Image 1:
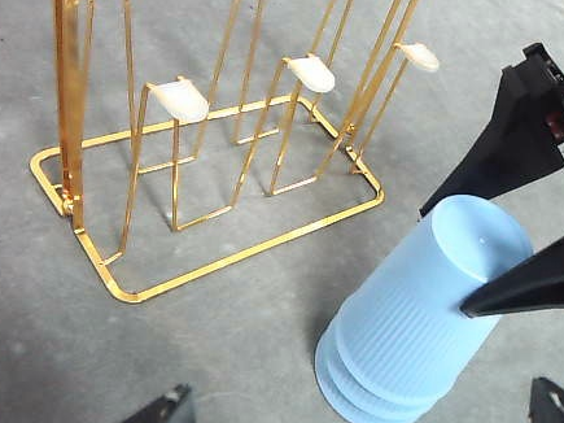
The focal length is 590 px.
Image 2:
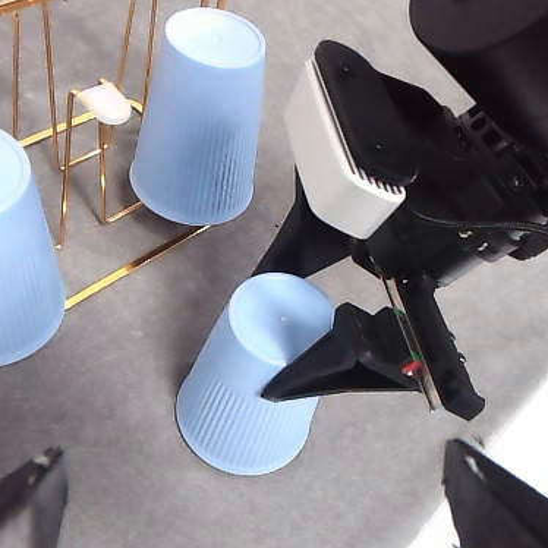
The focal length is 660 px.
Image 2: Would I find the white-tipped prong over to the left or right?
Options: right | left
left
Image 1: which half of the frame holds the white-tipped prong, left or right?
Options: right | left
right
